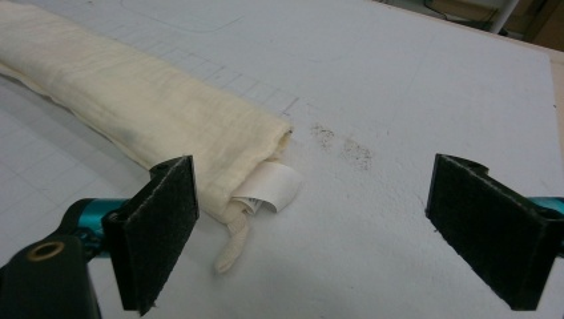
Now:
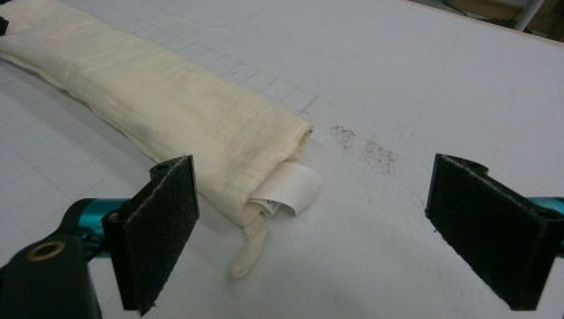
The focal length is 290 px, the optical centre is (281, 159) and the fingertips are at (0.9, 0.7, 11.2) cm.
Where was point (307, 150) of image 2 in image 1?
[288, 150]
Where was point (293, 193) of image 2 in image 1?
[274, 191]
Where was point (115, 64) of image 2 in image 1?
[99, 71]
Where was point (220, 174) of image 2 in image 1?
[203, 174]
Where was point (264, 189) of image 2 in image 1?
[245, 187]
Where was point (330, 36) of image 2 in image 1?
[310, 40]
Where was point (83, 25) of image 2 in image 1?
[65, 31]
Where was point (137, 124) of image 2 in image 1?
[122, 129]
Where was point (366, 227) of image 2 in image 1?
[344, 221]
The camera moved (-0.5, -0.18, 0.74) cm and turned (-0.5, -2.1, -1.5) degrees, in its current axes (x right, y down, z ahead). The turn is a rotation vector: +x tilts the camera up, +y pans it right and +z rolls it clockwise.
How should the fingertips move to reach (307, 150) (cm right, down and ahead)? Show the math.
Match in image 1: (288, 150)
Lens distortion: small
Corrected for the turn = (288, 150) rotated by (0.5, 2.1, 1.5) degrees = (299, 148)
Shift in x = 299 − 307 = -8 px, too small to triangulate
Depth by eye ≈ 19.0 cm
Right of the camera = (x − centre x) × depth / focal length = (307 − 281) × 19.0 / 290 = 1.7 cm
Down from the camera = (y − centre y) × depth / focal length = (150 − 159) × 19.0 / 290 = -0.6 cm
Offset = (right, down, depth) − fingertips = (1.7, -0.6, 19.0) − (0.9, 0.7, 11.2) = (0.8, -1.3, 7.8) cm
Would the fingertips close on that exact spot? no
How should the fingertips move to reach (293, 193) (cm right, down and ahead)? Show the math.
Match in image 1: (274, 191)
Lens distortion: small
Corrected for the turn = (274, 191) rotated by (0.5, 2.1, 1.5) degrees = (284, 188)
Shift in x = 284 − 293 = -9 px, too small to triangulate
Depth by eye ≈ 15.5 cm
Right of the camera = (x − centre x) × depth / focal length = (293 − 281) × 15.5 / 290 = 0.6 cm
Down from the camera = (y − centre y) × depth / focal length = (193 − 159) × 15.5 / 290 = 1.8 cm
Offset = (right, down, depth) − fingertips = (0.6, 1.8, 15.5) − (0.9, 0.7, 11.2) = (-0.3, 1.1, 4.3) cm
Would the fingertips close on that exact spot? no
